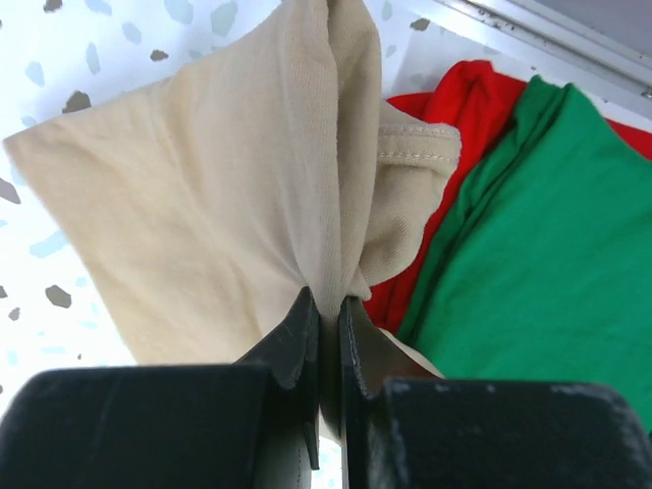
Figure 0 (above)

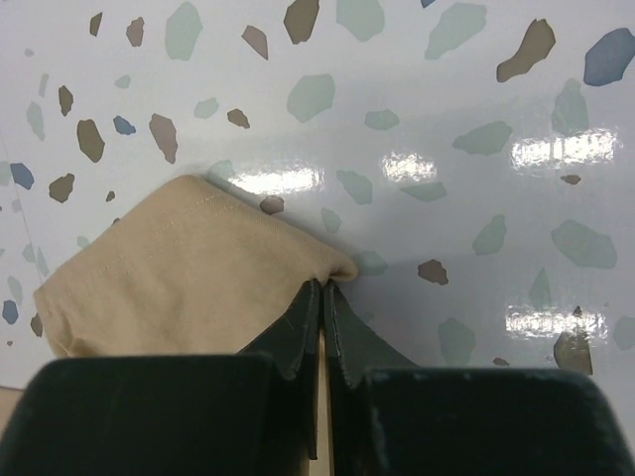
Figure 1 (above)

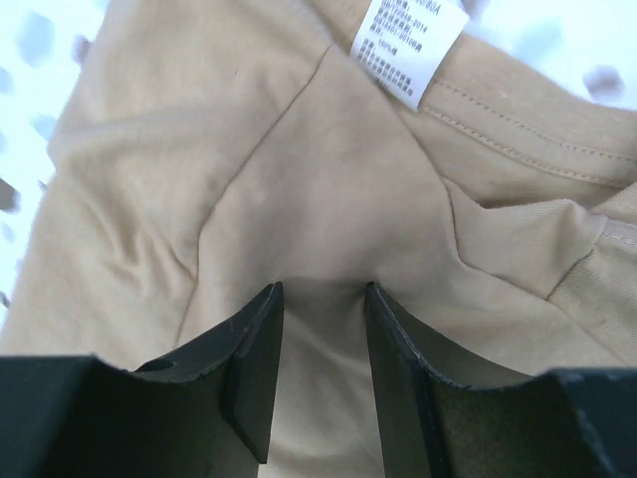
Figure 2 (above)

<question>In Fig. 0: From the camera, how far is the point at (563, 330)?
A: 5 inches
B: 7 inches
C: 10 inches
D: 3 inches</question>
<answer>C</answer>
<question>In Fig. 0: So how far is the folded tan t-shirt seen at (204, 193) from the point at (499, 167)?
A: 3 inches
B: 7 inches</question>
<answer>B</answer>
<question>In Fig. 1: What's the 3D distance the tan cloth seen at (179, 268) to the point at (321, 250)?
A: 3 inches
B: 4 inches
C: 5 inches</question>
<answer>A</answer>
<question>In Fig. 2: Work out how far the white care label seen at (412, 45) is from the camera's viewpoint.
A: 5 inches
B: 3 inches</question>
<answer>A</answer>
